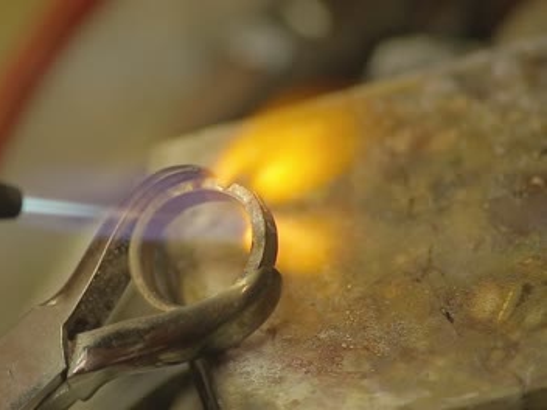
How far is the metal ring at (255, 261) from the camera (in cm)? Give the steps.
Edges: (129, 271), (269, 210)
True size ≈ 2.4 cm
Size in pixels = sqrt((269 - 129)^2 + (271 - 210)^2) = 153 px
Focal length ≈ 1780 px
Depth = focal length * true size / size in pixels = 1780 * 2.4 / 153 = 27.9 cm
